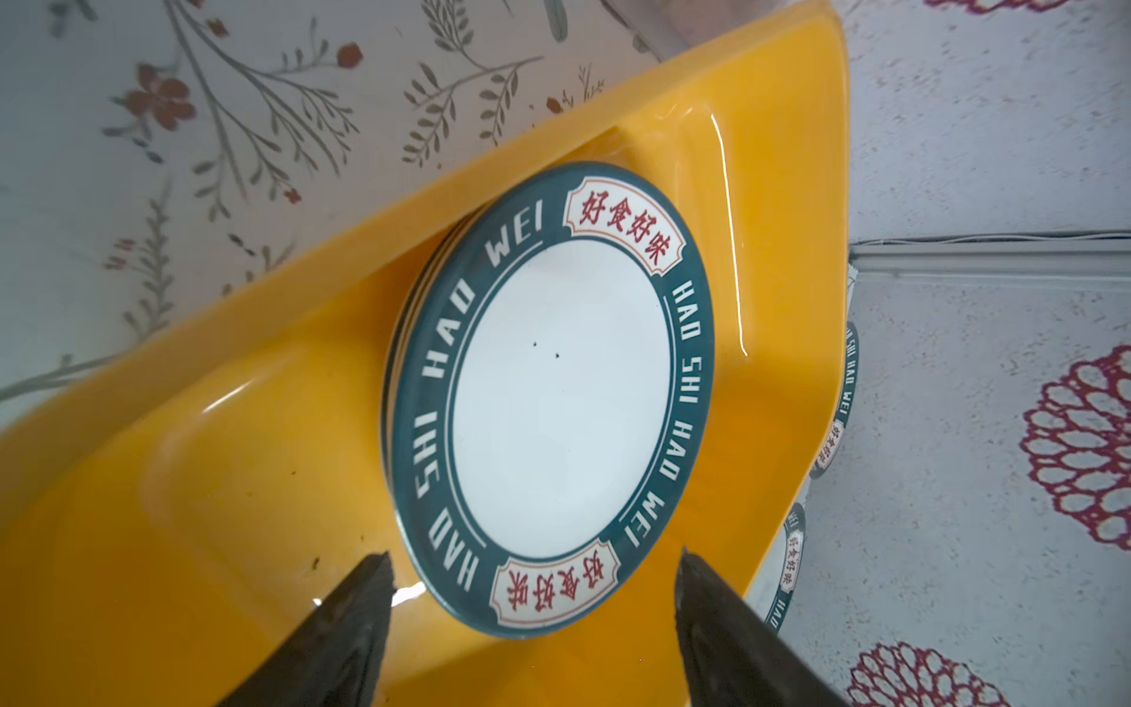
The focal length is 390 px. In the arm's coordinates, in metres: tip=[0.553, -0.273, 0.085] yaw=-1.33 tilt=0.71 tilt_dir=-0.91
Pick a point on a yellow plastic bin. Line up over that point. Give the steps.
Yellow plastic bin: at (214, 489)
Spot straight below the gripper: (439, 493)
Offset right in the image ≈ -0.057 m
Offset up in the image ≈ 0.007 m
Image right, in the arm's axes = (cos(yaw), sin(yaw)) = (cos(-1.33), sin(-1.33)) = (0.238, -0.971)
Image up, in the arm's axes = (-sin(yaw), cos(yaw)) = (0.971, 0.238)
Move = offset right * image right + offset up * image up = -0.057 * (0.238, -0.971) + 0.007 * (0.971, 0.238) = (-0.007, 0.057) m
New position = tip + move = (0.553, -0.273) + (-0.007, 0.057) = (0.546, -0.216) m
Length of the move = sqrt((-0.007)^2 + 0.057^2) = 0.057 m
Lined up before the move (within 0.02 m)? 0.057 >= 0.02, so no
